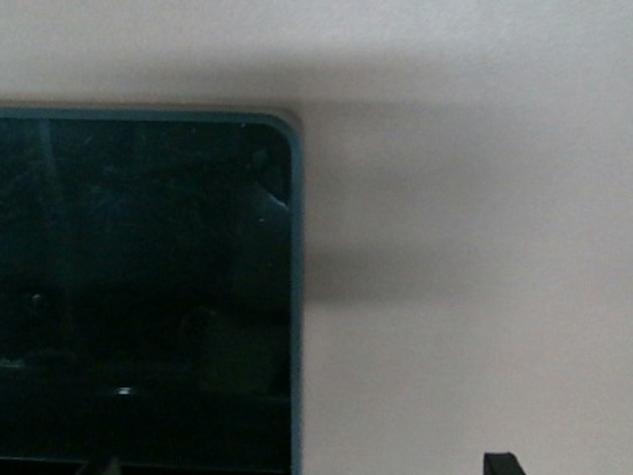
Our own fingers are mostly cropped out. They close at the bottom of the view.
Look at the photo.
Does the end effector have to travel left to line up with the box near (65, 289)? yes
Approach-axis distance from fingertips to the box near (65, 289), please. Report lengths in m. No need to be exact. 0.19
